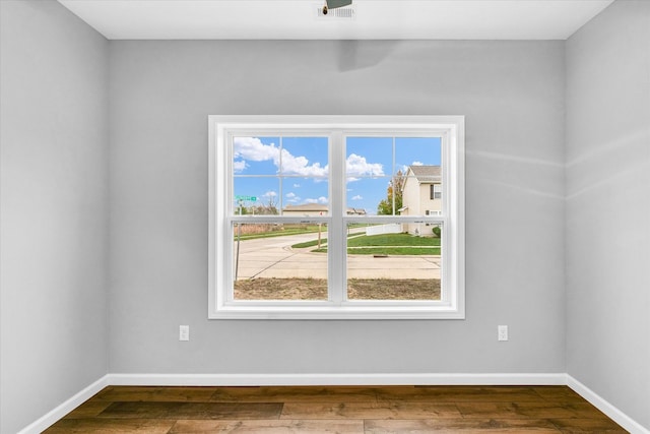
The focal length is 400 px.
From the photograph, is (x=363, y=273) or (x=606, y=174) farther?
(x=363, y=273)

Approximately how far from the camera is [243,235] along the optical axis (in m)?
3.27

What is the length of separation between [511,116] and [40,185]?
328 cm

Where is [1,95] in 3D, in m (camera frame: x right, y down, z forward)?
(-1.75, -0.66, 2.15)

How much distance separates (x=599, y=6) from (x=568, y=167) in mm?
1087

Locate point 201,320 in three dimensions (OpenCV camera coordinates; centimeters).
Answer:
(-96, 80, 308)

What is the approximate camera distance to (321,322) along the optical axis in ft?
10.1

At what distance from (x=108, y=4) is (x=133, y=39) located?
485 mm

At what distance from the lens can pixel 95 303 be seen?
293 cm

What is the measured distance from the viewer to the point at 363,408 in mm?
2688

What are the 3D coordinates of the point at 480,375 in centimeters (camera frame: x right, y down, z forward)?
(120, 122, 305)

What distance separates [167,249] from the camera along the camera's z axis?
309cm

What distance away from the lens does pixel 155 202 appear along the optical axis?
309cm

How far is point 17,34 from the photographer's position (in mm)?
2236

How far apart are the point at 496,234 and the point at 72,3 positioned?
11.0 ft

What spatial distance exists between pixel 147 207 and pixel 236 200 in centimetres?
67

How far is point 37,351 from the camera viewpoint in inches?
93.7

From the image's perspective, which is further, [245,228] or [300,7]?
[245,228]

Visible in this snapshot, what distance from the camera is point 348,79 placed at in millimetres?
3086

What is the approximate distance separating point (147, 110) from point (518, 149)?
289cm
